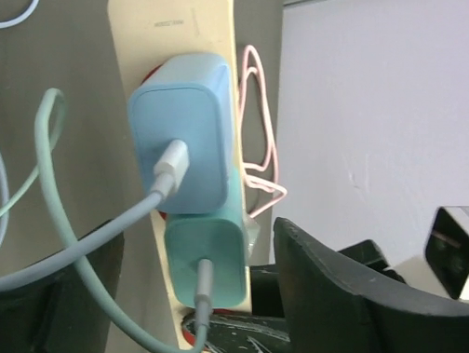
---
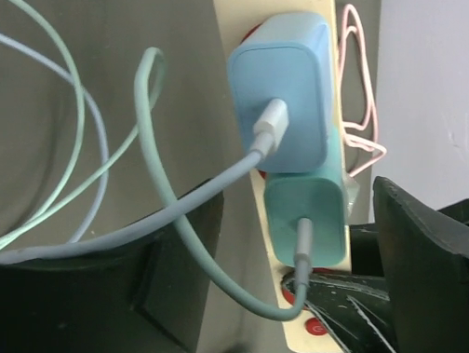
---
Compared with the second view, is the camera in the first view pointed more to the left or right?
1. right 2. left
1
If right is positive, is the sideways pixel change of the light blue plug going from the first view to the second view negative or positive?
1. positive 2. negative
1
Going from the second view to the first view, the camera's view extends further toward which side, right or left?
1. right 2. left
1
